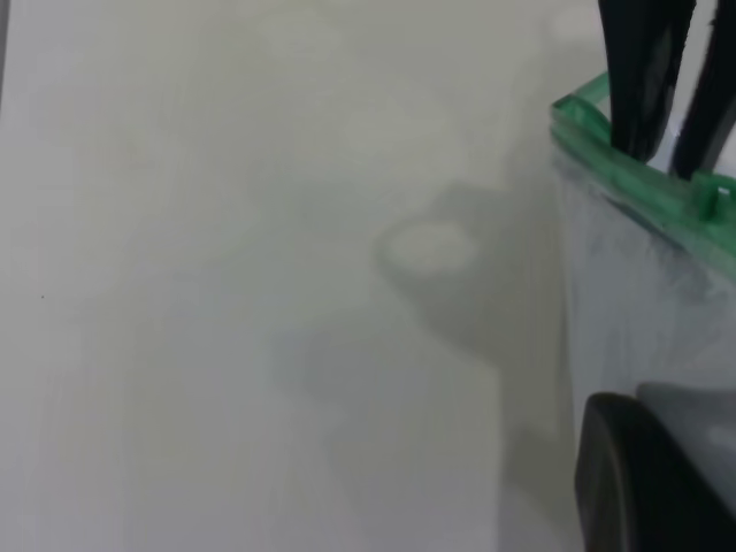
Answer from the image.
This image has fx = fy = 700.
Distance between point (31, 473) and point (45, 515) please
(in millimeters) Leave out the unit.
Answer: 23
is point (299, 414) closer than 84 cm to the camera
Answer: yes
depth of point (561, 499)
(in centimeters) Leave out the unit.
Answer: 30.1
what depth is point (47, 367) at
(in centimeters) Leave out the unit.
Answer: 37.0
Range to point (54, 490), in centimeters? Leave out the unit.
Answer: 33.8
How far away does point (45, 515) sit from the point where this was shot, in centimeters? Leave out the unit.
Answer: 33.2
